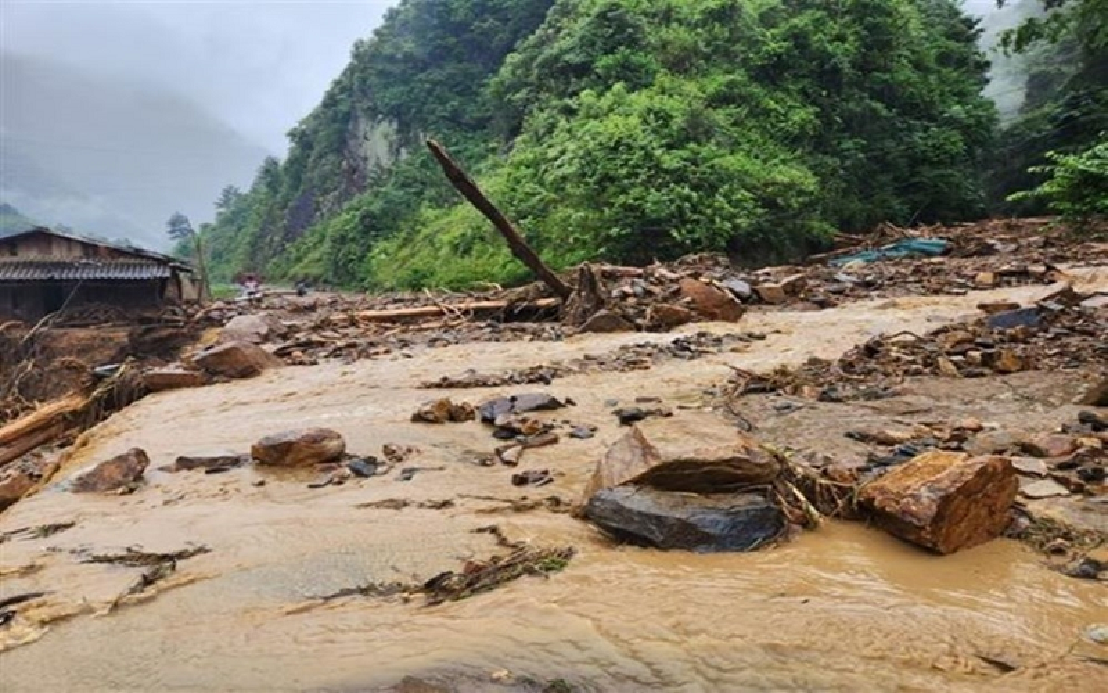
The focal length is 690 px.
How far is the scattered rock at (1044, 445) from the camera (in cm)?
404.3
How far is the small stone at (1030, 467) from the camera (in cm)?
380.7
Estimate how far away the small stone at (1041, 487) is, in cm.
353.7
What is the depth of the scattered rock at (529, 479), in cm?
447.3
